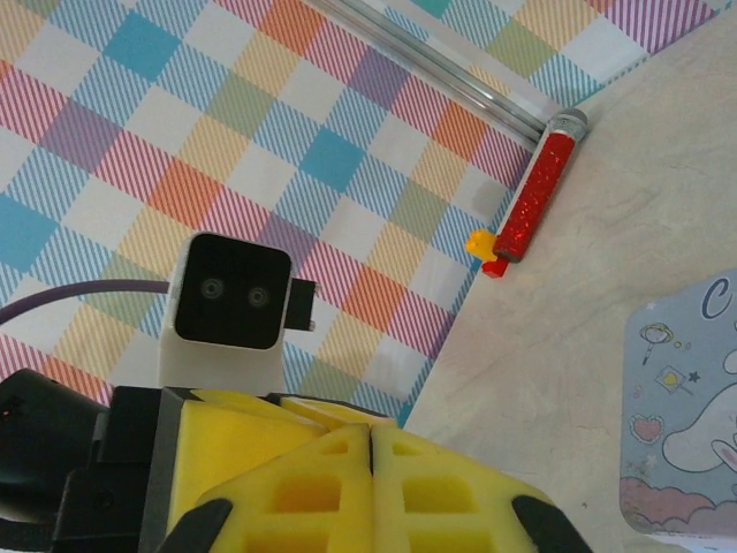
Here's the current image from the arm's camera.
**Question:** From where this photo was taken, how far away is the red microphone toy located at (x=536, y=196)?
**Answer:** Maybe 24.0 inches.

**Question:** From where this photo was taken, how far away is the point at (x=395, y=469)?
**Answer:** Maybe 2.8 inches.

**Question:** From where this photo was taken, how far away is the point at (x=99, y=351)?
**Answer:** Maybe 26.4 inches.

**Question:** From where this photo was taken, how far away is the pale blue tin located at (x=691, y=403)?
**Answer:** Maybe 8.5 inches.

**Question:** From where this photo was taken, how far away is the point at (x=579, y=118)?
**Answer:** Maybe 24.2 inches.

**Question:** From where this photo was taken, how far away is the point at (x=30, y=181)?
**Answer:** Maybe 26.3 inches.

